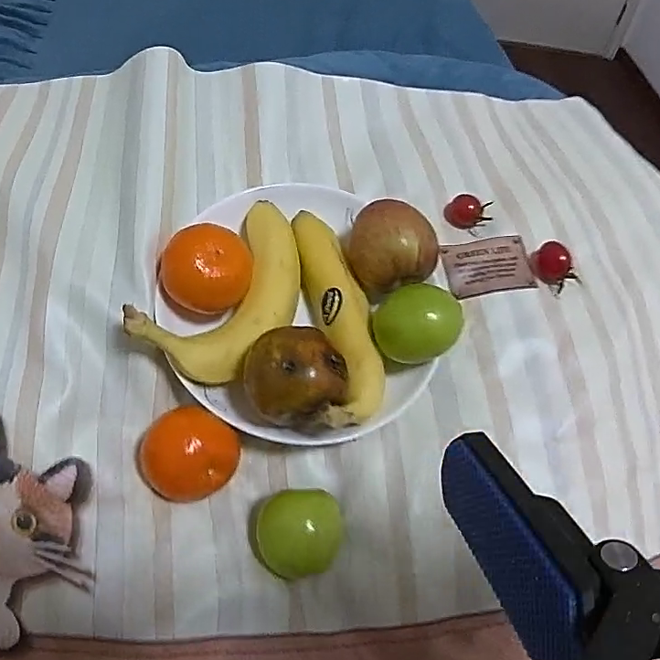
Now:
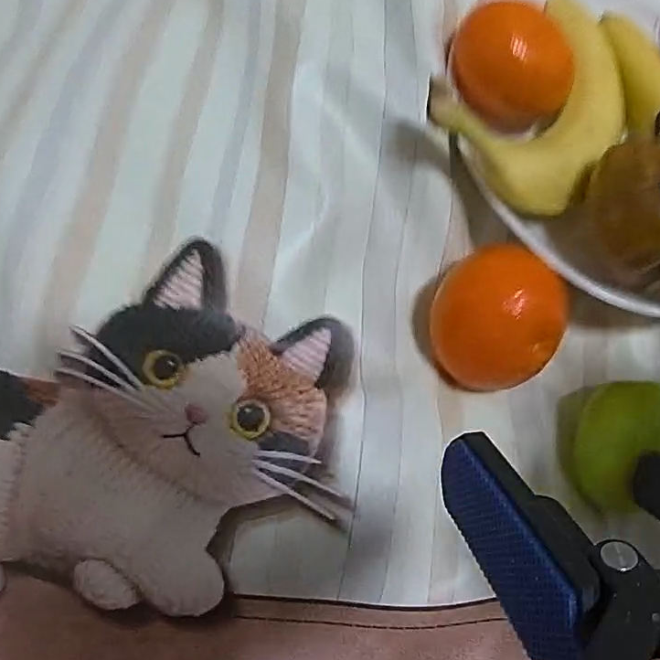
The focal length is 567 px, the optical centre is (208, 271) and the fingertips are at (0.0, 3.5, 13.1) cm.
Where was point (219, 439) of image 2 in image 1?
[7, 536]
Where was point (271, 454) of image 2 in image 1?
[40, 545]
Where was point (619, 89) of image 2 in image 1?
[296, 275]
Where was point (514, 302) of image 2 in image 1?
[189, 445]
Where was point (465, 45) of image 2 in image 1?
[167, 264]
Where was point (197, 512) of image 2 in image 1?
out of view
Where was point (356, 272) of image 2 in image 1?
[92, 428]
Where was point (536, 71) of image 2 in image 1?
[215, 281]
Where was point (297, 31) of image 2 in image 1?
[50, 264]
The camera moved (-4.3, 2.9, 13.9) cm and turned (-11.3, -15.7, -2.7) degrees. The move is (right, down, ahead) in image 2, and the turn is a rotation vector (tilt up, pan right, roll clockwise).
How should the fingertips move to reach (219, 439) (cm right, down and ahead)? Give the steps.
In image 1: (7, 536)
Lens distortion: too large to triangulate
Depth by eye: about 20.5 cm
Right of the camera: about 0.4 cm
Down from the camera: about 6.3 cm
Offset = (right, down, depth) - fingertips = (0.4, 6.3, 20.5) - (0.0, 3.5, 13.1) = (0.4, 2.8, 7.4) cm
Between the fingers? no
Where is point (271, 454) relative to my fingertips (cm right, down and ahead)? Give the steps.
In image 1: (40, 545)
Lens distortion: too large to triangulate
Depth by eye: about 20.3 cm
Right of the camera: about 2.4 cm
Down from the camera: about 6.8 cm
Offset = (right, down, depth) - fingertips = (2.4, 6.8, 20.3) - (0.0, 3.5, 13.1) = (2.4, 3.3, 7.2) cm
Between the fingers? no
